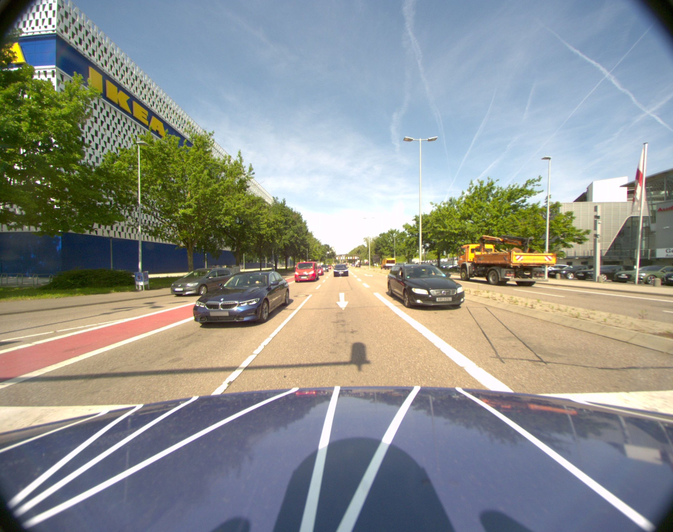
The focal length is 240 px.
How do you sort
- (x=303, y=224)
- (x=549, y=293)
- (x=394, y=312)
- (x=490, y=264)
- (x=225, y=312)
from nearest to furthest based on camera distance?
(x=225, y=312)
(x=394, y=312)
(x=549, y=293)
(x=490, y=264)
(x=303, y=224)

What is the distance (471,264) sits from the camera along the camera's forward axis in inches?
732

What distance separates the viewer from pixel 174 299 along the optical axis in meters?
13.7

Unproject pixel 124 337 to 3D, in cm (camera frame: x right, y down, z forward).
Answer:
(-548, 176, 607)

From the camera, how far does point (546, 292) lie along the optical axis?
42.8 feet

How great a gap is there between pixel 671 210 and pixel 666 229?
213 cm

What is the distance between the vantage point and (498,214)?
27206 millimetres

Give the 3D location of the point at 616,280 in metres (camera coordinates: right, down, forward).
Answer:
(20.70, 0.90, 17.55)

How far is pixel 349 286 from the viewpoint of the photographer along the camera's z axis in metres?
17.3

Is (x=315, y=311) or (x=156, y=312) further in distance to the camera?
(x=156, y=312)

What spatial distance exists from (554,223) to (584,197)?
85.2 meters

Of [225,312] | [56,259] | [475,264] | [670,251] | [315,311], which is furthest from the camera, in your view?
[670,251]

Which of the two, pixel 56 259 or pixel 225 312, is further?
pixel 56 259

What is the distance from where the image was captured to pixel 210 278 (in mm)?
14718

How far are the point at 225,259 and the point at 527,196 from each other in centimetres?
5813

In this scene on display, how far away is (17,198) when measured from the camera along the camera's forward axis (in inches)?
437

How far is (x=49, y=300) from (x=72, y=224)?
15.4 ft

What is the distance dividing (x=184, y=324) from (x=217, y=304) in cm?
238

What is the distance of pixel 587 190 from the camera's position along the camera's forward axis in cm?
7034

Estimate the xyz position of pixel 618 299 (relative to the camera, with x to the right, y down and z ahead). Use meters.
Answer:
(12.64, 1.38, 10.63)

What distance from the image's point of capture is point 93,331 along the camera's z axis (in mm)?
6743

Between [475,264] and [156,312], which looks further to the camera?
[475,264]

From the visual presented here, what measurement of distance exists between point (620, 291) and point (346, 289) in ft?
49.0
